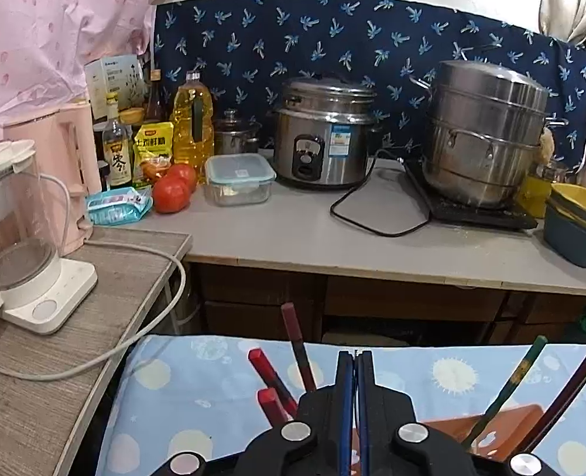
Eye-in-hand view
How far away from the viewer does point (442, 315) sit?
about 756 mm
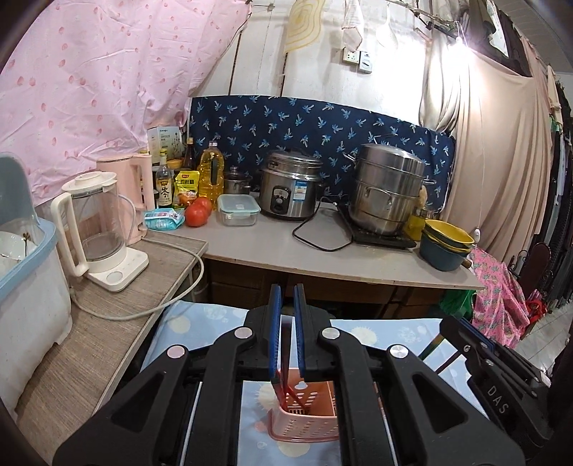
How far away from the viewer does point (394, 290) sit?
about 774 mm
